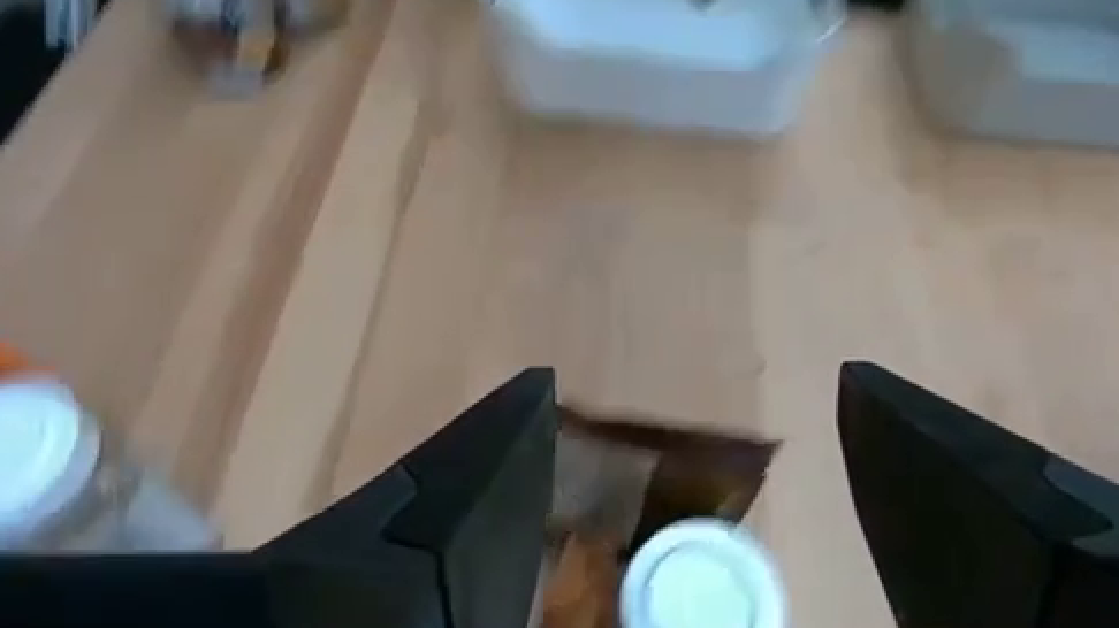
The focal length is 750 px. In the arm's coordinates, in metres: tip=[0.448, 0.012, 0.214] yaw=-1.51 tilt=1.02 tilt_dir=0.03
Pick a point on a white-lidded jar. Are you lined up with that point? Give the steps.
White-lidded jar: at (701, 599)
Going straight down, the gripper lands at: (638, 599)
Gap right in the picture ≈ 0.016 m
Gap up in the picture ≈ 0.000 m
Picture right, in the arm's axes = (cos(yaw), sin(yaw)) = (cos(-1.51), sin(-1.51)) = (0.061, -0.998)
Picture up, in the arm's axes = (-sin(yaw), cos(yaw)) = (0.998, 0.061)
Move = gap right * picture right + gap up * picture up = 0.016 * (0.061, -0.998) + 0.000 * (0.998, 0.061) = (0.001, -0.016) m
Goal = tip + move = (0.448, 0.012) + (0.001, -0.016) = (0.449, -0.004) m
Length of the move = sqrt(0.001^2 + (-0.016)^2) = 0.016 m
Lined up (within 0.02 m)? 0.016 < 0.02, so yes
